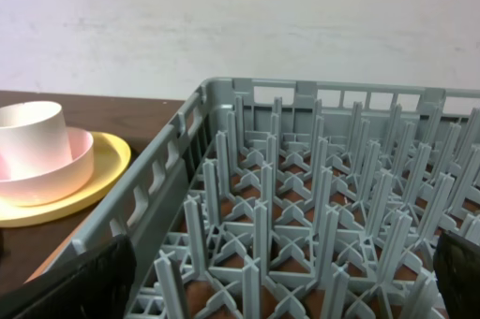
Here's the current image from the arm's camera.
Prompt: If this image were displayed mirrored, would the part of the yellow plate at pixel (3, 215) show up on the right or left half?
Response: right

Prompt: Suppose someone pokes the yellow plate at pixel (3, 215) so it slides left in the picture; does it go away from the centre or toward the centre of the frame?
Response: away from the centre

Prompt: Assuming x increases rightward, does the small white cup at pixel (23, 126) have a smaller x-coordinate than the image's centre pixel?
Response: yes

